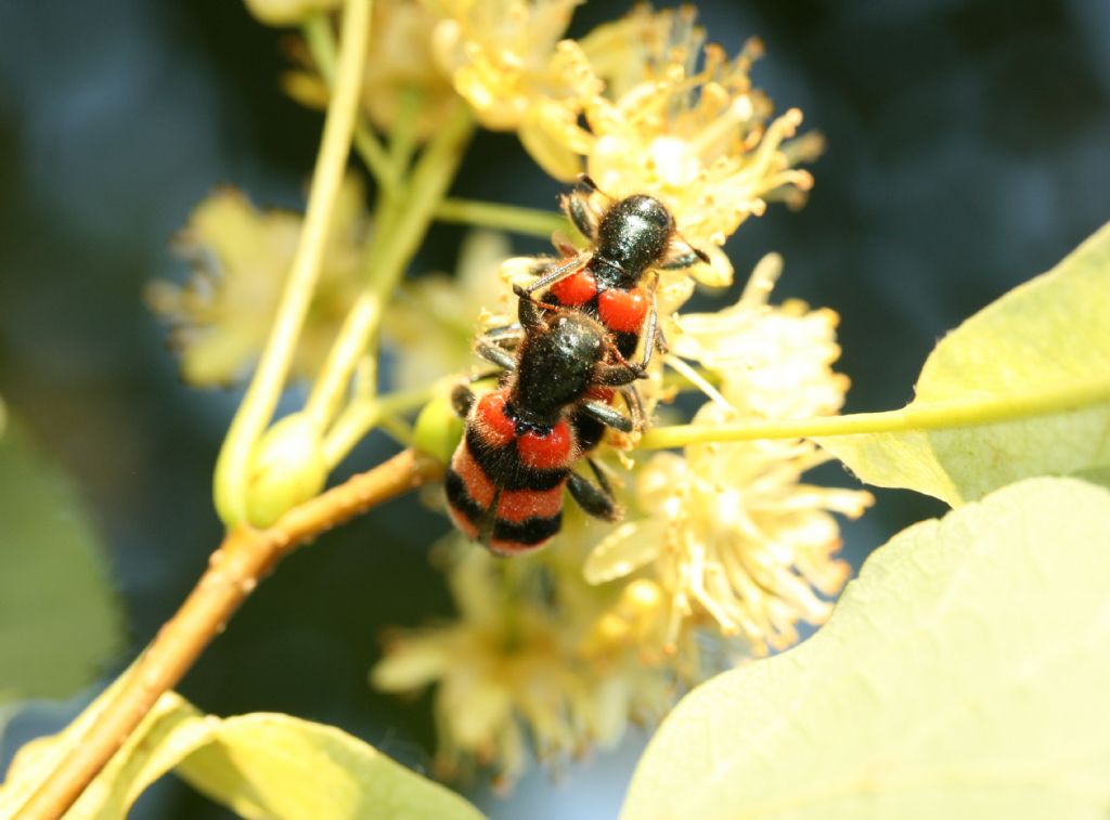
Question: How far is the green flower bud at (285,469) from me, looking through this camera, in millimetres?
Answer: 114mm

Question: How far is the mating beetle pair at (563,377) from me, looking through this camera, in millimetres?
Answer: 111mm

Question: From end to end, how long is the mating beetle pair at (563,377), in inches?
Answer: 0.8in

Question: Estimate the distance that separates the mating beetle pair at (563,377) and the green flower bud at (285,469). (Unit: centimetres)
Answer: 1.6cm

